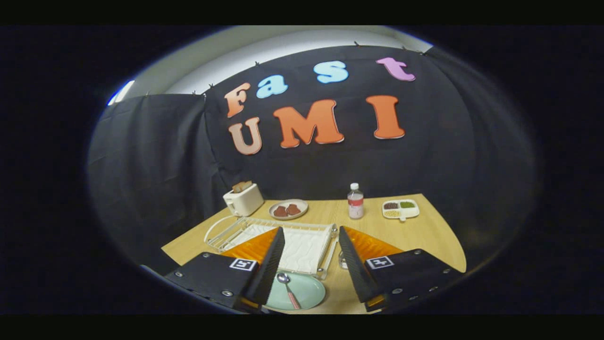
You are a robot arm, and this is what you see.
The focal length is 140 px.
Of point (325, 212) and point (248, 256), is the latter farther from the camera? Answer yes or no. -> no
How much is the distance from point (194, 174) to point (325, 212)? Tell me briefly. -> The distance of point (194, 174) from point (325, 212) is about 112cm.
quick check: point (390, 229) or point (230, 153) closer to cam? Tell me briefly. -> Between point (390, 229) and point (230, 153), the one more in the foreground is point (390, 229).
